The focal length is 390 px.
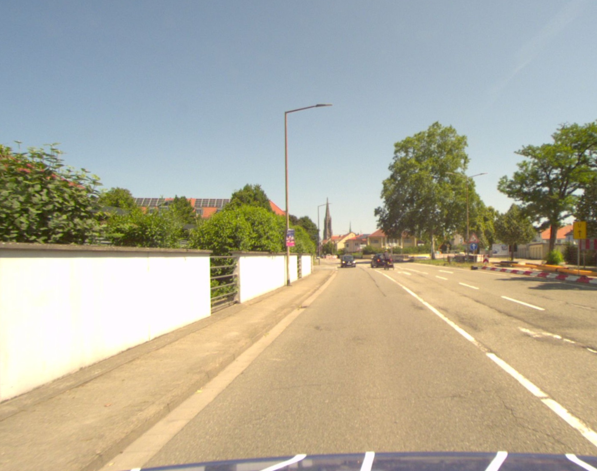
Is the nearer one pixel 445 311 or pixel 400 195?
pixel 445 311

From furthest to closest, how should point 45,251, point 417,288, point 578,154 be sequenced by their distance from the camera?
point 578,154 → point 417,288 → point 45,251

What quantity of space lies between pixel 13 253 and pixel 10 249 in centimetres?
29

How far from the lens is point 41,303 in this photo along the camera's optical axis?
505 cm

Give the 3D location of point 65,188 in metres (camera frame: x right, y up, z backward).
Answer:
(-3.02, 0.60, -6.01)

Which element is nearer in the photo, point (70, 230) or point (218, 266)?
point (70, 230)

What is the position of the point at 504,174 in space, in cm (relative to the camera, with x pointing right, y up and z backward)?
(2118, 627, -3704)

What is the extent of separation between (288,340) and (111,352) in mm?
2968

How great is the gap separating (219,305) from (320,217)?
47217mm

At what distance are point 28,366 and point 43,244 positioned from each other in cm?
153

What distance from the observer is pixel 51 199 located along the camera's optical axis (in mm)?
5765

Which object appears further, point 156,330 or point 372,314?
point 372,314

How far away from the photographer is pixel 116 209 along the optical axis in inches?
319

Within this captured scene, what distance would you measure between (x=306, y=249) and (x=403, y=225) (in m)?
36.6

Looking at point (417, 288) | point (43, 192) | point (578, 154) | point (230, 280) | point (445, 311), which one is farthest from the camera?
point (578, 154)

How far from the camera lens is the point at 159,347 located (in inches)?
286

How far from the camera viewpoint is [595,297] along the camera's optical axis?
34.8 feet

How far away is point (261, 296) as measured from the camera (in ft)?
47.7

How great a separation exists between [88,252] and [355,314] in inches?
261

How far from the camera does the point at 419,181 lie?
56.5m

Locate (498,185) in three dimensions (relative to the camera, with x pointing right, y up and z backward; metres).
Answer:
(19.66, 4.88, -35.36)

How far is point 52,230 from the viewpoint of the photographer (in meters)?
5.70

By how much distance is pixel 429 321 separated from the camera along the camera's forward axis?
27.8ft
